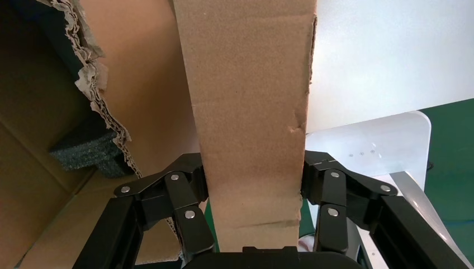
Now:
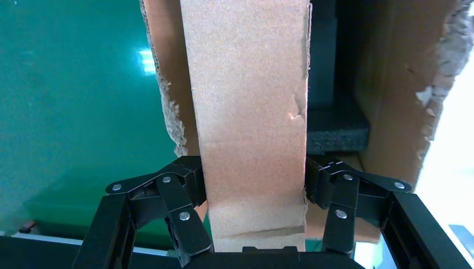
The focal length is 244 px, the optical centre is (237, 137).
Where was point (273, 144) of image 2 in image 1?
moved
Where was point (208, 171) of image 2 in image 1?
moved
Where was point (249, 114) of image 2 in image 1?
moved
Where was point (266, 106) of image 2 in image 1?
moved
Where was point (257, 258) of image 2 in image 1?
on the gripper
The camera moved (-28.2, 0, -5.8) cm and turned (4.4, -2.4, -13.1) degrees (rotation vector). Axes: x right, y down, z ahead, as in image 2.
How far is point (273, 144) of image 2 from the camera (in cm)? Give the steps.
Match in image 1: it moved, so can't triangulate
Estimated depth: about 12.5 cm
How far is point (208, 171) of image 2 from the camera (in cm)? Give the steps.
Match in image 1: it moved, so can't triangulate
Estimated depth: about 13.0 cm
